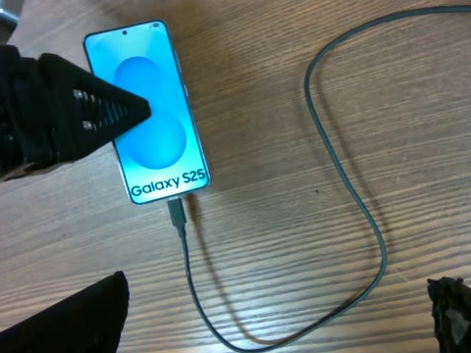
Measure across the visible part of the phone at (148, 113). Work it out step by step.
Actual span ≈ 14.5 cm
Edge pixels: (123, 27), (173, 194)
Span in the image = √((173 - 123)² + (194 - 27)²) = 174 px
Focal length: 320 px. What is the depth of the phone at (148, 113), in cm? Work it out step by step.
Depth = focal length × actual span / span in the image = 320 × 14.5 / 174 = 26.7 cm
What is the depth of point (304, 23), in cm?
24.9
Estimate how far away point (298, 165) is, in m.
0.27
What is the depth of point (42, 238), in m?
0.33
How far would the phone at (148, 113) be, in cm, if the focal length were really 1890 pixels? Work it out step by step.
Depth = focal length × actual span / span in the image = 1890 × 14.5 / 174 = 157.5 cm
